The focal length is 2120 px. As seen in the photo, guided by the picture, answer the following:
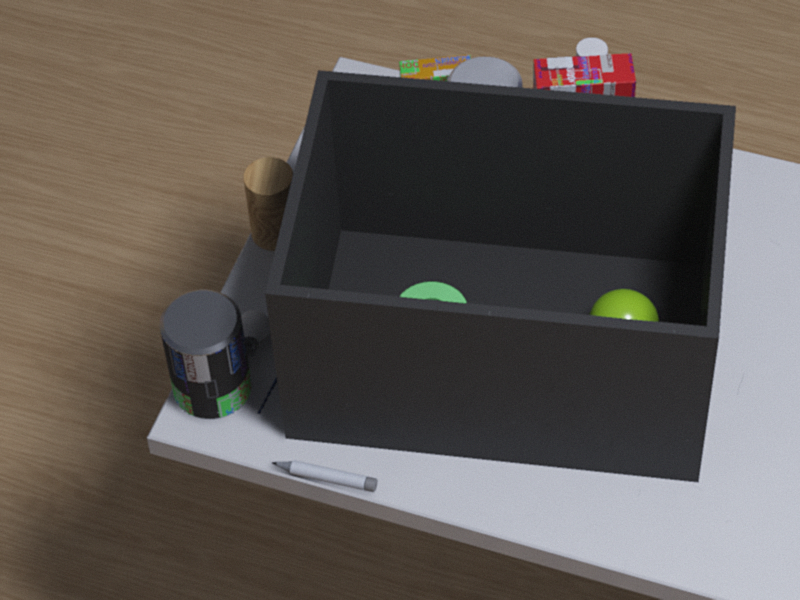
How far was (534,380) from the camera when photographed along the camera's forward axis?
1.82 meters

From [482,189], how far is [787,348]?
32.5cm

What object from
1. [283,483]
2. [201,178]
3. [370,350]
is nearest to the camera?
[370,350]

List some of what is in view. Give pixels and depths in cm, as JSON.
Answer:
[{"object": "marker", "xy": [329, 475], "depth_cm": 191.4}]

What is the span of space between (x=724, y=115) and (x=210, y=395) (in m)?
0.53

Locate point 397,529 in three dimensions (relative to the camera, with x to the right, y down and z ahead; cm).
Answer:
(-0.3, 29.0, 267.2)

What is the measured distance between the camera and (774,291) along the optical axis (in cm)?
203.8

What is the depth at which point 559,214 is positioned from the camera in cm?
203.0

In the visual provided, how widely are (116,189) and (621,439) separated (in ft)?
4.39

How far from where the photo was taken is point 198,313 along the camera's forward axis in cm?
190.8

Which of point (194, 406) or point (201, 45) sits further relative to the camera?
point (201, 45)

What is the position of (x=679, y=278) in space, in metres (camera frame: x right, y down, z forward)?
(0.271, -0.021, 2.048)

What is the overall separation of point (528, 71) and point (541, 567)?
847 mm

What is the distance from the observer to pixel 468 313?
1.76 m

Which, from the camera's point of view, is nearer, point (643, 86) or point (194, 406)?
point (194, 406)

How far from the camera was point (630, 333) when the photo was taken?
5.735 ft

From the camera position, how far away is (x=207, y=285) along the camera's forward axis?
2921 millimetres

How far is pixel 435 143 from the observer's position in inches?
77.75
